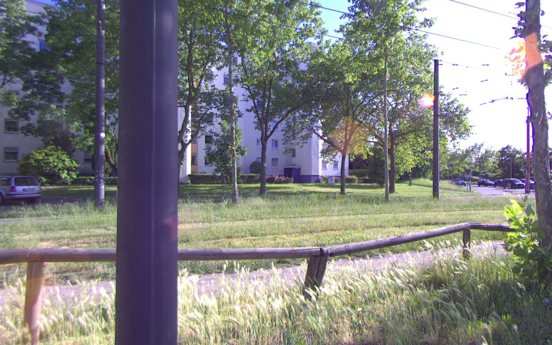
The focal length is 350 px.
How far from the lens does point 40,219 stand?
954 centimetres

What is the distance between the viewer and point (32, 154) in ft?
108

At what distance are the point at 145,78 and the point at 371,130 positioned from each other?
36.8m

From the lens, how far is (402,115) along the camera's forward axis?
32099 millimetres

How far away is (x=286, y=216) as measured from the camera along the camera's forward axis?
1138cm

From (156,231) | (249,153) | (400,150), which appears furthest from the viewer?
(249,153)

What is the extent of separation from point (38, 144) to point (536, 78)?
43.0 meters

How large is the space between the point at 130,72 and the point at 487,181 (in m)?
87.7

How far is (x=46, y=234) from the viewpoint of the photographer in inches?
308

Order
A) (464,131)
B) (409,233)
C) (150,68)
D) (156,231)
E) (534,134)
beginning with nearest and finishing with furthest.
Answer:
(150,68) < (534,134) < (409,233) < (156,231) < (464,131)

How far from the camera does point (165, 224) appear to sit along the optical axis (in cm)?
952

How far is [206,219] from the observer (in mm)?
10292

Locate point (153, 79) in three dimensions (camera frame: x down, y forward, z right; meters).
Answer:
(-0.47, 1.86, -0.65)

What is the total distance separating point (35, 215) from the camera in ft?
37.0

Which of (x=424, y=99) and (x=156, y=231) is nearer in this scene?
(x=156, y=231)

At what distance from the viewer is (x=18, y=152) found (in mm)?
35840

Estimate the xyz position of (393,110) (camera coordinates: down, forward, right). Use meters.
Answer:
(-5.25, 30.40, 10.41)

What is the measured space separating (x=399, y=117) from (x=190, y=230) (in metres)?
30.5

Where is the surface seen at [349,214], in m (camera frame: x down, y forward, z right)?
(1.44, 12.31, 2.64)

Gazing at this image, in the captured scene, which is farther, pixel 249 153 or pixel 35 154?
pixel 249 153

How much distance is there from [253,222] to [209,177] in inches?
1327

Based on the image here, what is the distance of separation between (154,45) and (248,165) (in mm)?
46648

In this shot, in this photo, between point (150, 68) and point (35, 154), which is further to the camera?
point (35, 154)
